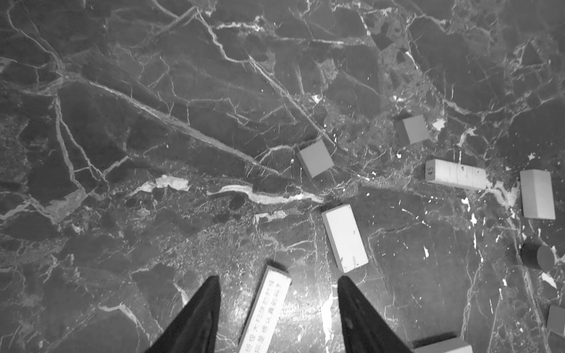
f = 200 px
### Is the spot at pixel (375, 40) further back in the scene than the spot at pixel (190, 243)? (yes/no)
Yes

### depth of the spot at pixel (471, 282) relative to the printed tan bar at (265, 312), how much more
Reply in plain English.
My estimate is 56 mm.

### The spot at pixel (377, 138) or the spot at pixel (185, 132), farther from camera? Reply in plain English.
Looks like the spot at pixel (377, 138).

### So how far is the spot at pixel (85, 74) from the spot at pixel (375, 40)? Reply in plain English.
Estimated: 342 mm.

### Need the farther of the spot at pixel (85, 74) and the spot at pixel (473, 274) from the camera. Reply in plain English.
It would be the spot at pixel (473, 274).

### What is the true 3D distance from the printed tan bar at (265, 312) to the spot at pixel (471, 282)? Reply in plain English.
Best guess: 256 mm.

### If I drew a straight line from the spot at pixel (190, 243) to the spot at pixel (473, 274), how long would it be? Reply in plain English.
Close to 338 mm.

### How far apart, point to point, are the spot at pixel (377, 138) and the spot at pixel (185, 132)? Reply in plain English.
It's about 225 mm.

